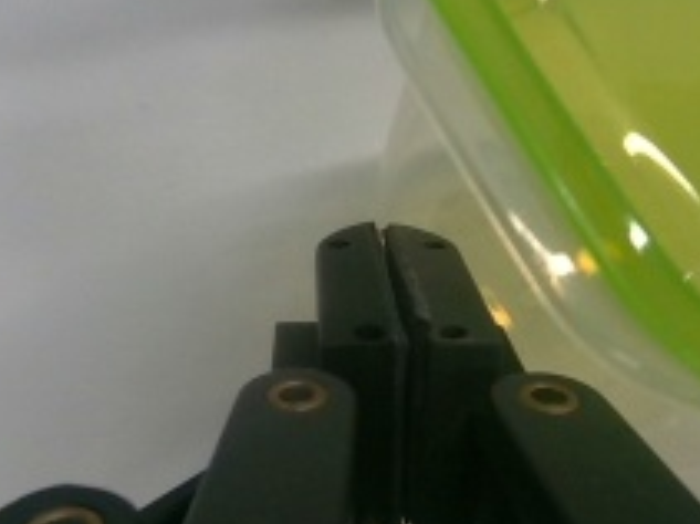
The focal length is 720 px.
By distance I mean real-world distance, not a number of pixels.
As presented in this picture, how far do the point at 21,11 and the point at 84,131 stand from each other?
0.101 ft

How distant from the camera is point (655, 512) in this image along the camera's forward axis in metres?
0.060

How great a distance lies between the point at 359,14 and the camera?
0.540 feet

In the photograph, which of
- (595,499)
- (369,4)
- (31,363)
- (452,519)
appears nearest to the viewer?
(595,499)

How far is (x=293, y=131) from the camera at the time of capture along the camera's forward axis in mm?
145

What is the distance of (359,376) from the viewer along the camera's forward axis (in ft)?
0.278

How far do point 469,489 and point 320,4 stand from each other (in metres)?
0.117

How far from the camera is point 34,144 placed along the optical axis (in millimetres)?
129

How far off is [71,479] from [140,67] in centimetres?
8.0

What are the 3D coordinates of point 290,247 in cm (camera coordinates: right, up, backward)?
(-1.1, 0.3, -13.2)

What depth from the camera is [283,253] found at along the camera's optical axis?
5.15 inches

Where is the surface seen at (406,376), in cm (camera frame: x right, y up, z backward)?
(0.7, -1.4, -8.7)

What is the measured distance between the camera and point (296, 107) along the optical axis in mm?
148

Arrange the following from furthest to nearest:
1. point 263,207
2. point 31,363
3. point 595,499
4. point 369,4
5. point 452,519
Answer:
1. point 369,4
2. point 263,207
3. point 31,363
4. point 452,519
5. point 595,499

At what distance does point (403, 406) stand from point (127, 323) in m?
0.054

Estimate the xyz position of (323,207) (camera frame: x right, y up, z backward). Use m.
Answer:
(-0.005, 0.010, -0.138)

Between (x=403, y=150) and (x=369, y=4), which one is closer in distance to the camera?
(x=403, y=150)

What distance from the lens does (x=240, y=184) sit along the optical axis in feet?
0.445

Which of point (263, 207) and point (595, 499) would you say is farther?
point (263, 207)

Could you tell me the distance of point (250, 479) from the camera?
64mm

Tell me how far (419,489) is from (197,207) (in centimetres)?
7.0

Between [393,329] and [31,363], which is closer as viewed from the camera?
[393,329]
